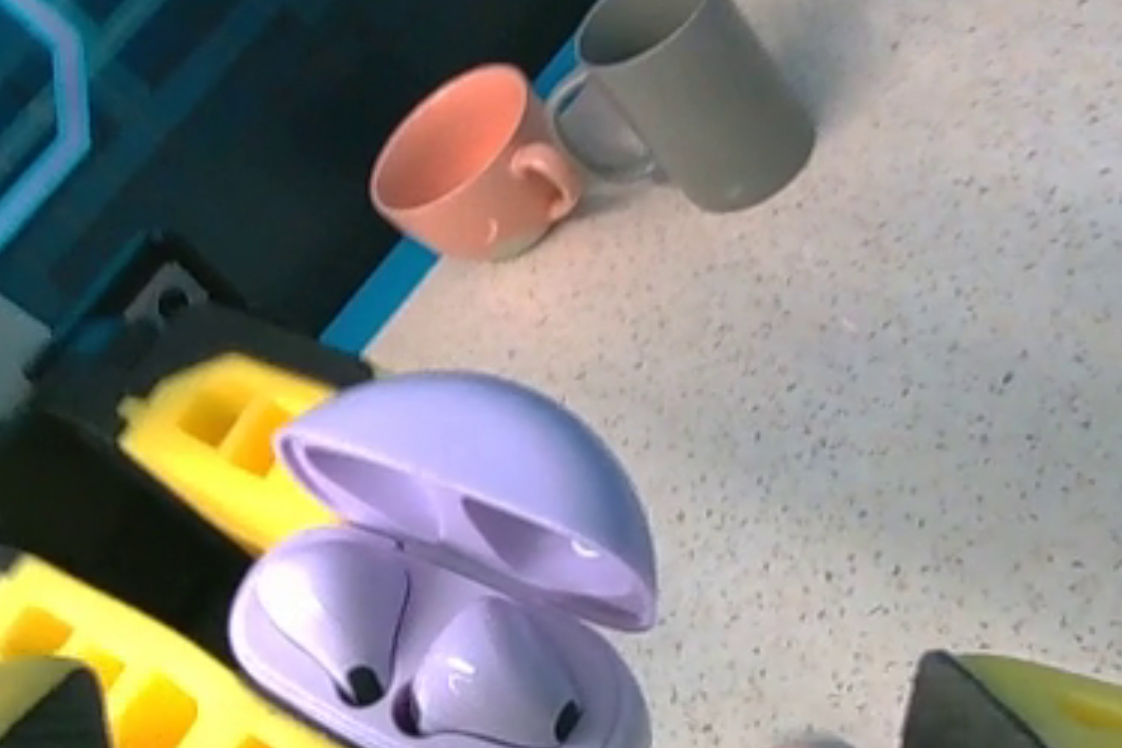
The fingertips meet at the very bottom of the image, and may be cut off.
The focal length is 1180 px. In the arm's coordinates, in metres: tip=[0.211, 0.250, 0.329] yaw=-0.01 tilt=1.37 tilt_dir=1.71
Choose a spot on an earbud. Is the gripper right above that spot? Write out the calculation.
Earbud: at (489, 683)
Going straight down, the gripper lands: below the image
Gap right in the image ≈ -0.011 m
Gap up in the image ≈ 0.013 m
Image right, in the arm's axes = (cos(yaw), sin(yaw)) = (cos(-0.01), sin(-0.01)) = (1.000, -0.010)
Image up, in the arm's axes = (-sin(yaw), cos(yaw)) = (0.010, 1.000)
Move = gap right × image right + gap up × image up = -0.011 × (1.000, -0.010) + 0.013 × (0.010, 1.000) = (-0.011, 0.013) m
Target = tip + move = (0.211, 0.250) + (-0.011, 0.013) = (0.200, 0.263) m
Length of the move = √((-0.011)² + 0.013²) = 0.017 m
Lined up (within 0.02 m)? 0.017 < 0.02, so yes
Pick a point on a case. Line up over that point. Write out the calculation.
Case: at (462, 474)
Going straight down, the gripper lands: below the image
Gap right in the image ≈ -0.005 m
Gap up in the image ≈ 0.028 m
Image right, in the arm's axes = (cos(yaw), sin(yaw)) = (cos(-0.01), sin(-0.01)) = (1.000, -0.010)
Image up, in the arm's axes = (-sin(yaw), cos(yaw)) = (0.010, 1.000)
Move = gap right × image right + gap up × image up = -0.005 × (1.000, -0.010) + 0.028 × (0.010, 1.000) = (-0.005, 0.028) m
Target = tip + move = (0.211, 0.250) + (-0.005, 0.028) = (0.206, 0.278) m
Length of the move = √((-0.005)² + 0.028²) = 0.028 m
Lined up before the move (within 0.02 m)? 0.028 ≥ 0.02, so no
